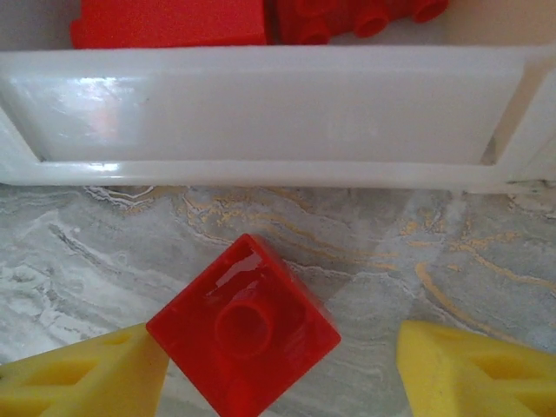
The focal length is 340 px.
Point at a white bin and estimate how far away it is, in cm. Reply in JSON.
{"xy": [404, 108], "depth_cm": 5.9}
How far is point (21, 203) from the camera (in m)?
0.105
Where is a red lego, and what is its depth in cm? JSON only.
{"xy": [246, 329], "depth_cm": 7.7}
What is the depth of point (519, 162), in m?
0.062
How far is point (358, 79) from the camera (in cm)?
5.7
